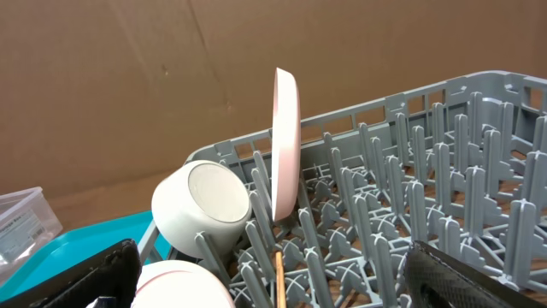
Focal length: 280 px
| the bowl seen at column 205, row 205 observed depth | 29 centimetres |
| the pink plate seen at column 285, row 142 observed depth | 27 centimetres |
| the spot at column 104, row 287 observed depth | 8 centimetres |
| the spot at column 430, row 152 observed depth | 40 centimetres |
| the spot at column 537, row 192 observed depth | 28 centimetres |
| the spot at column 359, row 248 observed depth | 31 centimetres |
